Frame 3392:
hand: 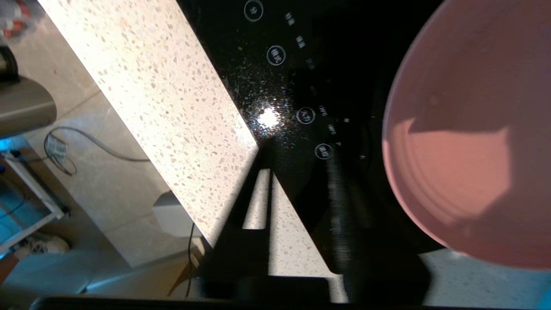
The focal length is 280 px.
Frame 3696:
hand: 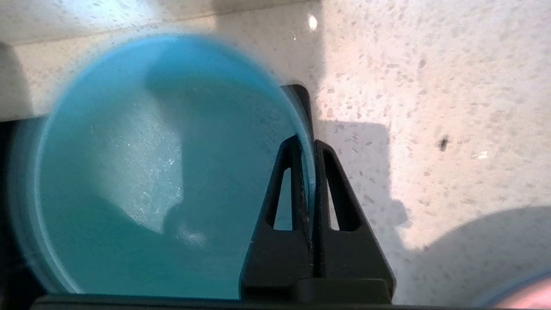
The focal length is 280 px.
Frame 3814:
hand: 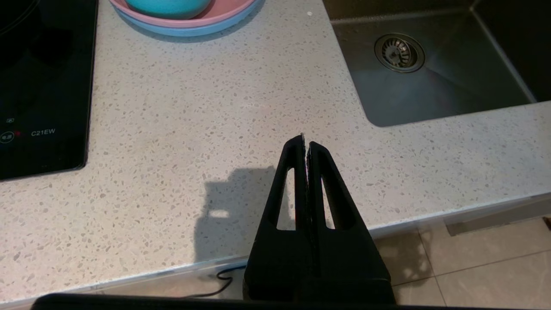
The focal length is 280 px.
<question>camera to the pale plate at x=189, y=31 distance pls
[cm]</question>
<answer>31.6 centimetres</answer>
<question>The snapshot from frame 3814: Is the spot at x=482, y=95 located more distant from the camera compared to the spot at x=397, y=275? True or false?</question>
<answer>false</answer>
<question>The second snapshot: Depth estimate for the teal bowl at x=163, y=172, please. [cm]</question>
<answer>17.6 centimetres</answer>
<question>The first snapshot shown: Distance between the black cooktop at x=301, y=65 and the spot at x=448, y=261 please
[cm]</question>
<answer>19.8 centimetres</answer>
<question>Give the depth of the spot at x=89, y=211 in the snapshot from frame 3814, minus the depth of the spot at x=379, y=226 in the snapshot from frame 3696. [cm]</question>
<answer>9.3 centimetres</answer>
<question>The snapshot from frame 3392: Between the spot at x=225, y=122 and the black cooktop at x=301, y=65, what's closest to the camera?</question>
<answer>the black cooktop at x=301, y=65</answer>
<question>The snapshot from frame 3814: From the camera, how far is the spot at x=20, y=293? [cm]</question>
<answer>21.1 centimetres</answer>
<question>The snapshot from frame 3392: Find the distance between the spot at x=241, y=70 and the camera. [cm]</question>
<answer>19.3 centimetres</answer>
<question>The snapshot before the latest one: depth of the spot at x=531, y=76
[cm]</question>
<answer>14.4 centimetres</answer>
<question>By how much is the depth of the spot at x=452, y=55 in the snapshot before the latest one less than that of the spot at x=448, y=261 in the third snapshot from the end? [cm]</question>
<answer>7.8 centimetres</answer>
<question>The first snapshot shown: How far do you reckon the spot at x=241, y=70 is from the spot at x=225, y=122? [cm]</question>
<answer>4.5 centimetres</answer>
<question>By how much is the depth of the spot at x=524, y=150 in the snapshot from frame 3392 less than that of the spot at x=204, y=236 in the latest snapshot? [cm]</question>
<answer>5.8 centimetres</answer>
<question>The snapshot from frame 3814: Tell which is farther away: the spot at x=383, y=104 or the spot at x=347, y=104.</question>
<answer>the spot at x=383, y=104</answer>
